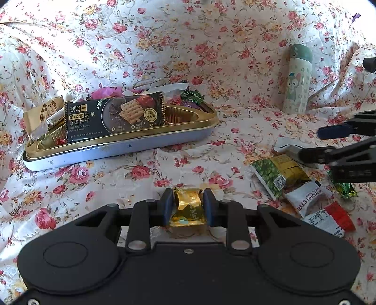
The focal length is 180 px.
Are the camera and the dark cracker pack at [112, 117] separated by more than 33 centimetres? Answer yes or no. No
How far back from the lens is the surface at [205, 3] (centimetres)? 22.8 centimetres
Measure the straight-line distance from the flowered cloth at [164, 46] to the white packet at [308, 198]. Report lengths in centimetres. 35.0 centimetres
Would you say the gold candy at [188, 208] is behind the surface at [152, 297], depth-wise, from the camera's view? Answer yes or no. Yes
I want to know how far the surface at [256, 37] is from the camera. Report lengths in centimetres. 30.9 centimetres
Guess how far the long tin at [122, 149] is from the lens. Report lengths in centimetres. 20.5 centimetres
